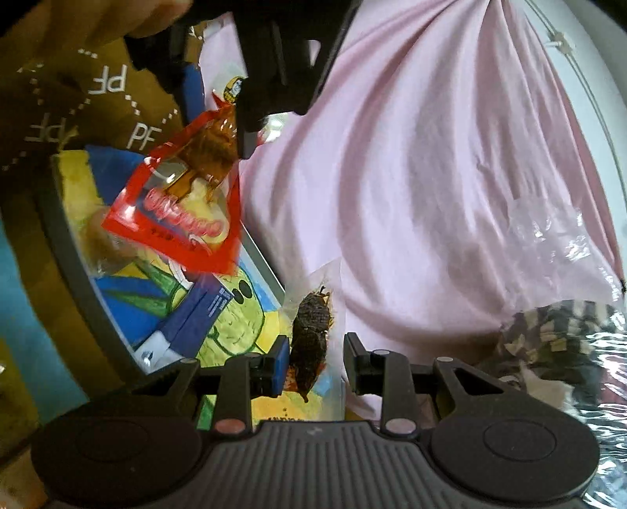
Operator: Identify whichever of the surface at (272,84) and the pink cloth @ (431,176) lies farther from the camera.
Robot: The pink cloth @ (431,176).
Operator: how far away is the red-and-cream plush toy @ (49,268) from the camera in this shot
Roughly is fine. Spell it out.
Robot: Not in frame.
